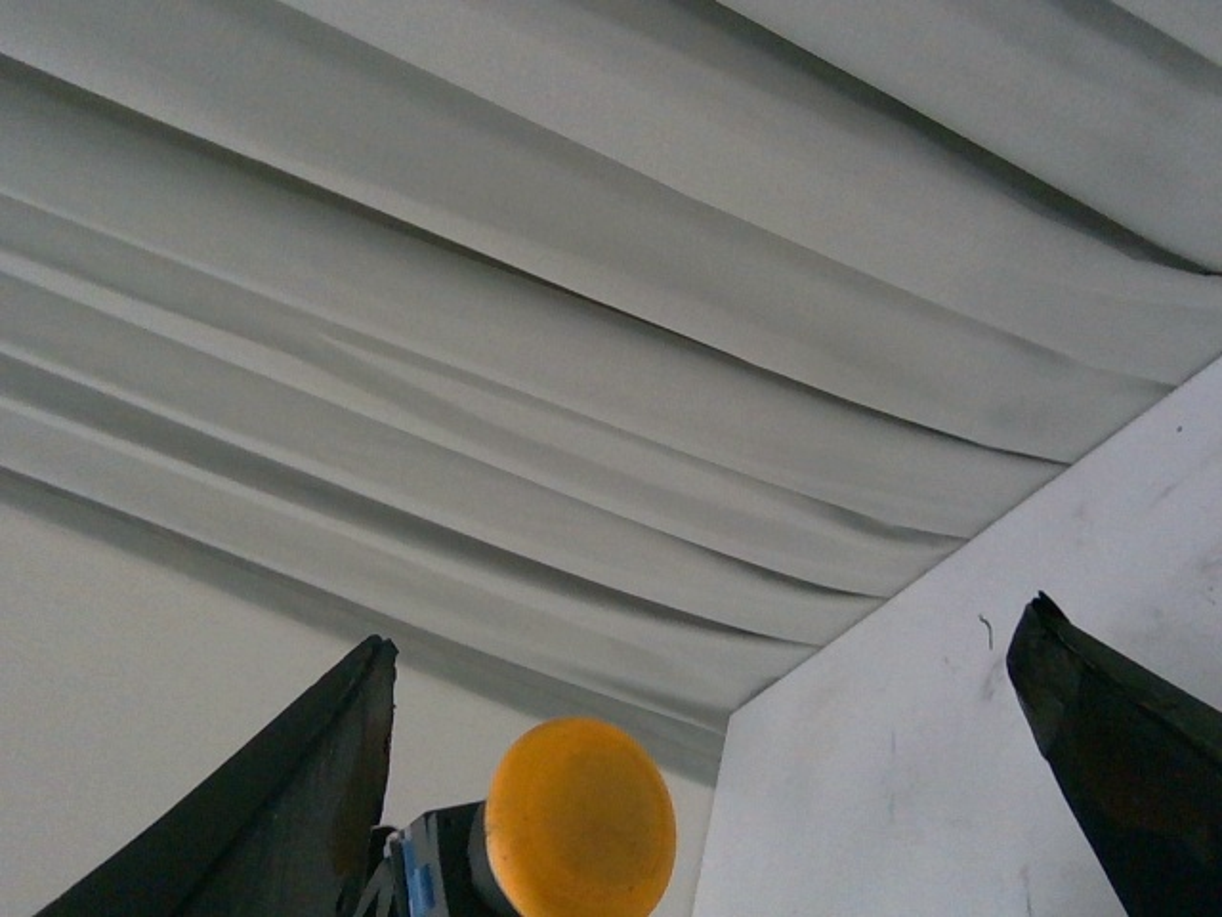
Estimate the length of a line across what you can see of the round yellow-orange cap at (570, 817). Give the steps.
Physical size ~ 3.4 cm
Edge pixels: (485, 817), (673, 817)
Size in the image = 673 - 485 = 188 px
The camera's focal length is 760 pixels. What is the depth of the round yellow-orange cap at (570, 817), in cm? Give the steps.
Depth = focal length * physical size / size in the image = 760 * 3.4 / 188 = 13.7 cm
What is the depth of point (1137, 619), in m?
0.42
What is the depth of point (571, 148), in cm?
38.5
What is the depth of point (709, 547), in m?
0.66
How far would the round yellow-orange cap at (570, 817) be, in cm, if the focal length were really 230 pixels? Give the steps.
Depth = focal length * physical size / size in the image = 230 * 3.4 / 188 = 4.2 cm
